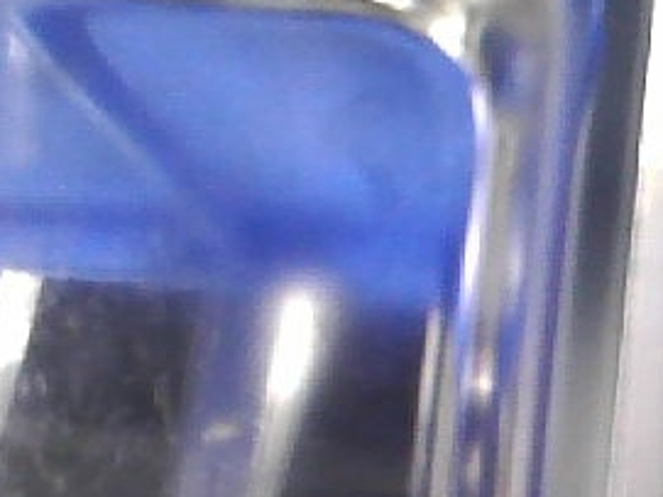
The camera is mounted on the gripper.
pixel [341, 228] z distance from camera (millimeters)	237
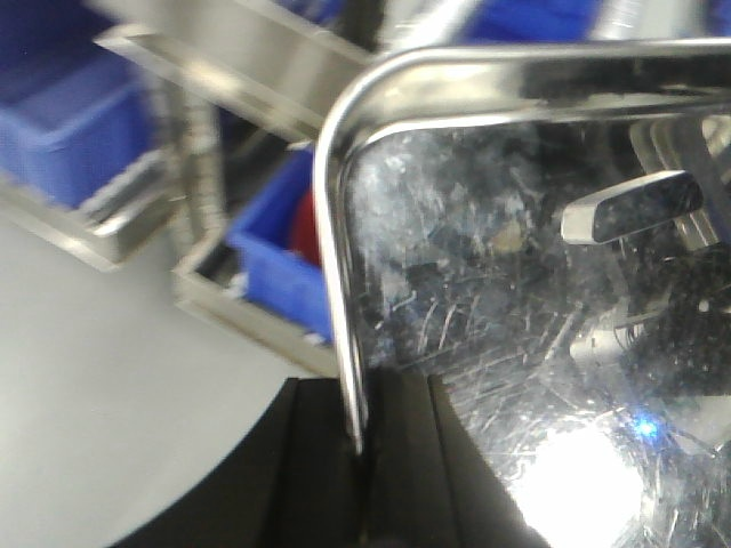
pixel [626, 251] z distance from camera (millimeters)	153
